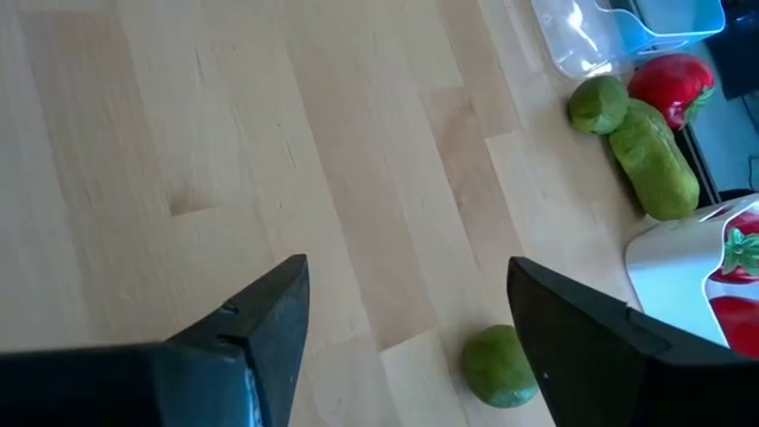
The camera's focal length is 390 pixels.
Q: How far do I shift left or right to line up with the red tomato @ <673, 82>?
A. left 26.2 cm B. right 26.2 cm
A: B. right 26.2 cm
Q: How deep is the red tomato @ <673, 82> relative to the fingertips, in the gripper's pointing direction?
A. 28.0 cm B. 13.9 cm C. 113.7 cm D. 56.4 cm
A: A. 28.0 cm
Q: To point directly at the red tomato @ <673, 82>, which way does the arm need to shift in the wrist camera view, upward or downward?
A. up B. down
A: A. up
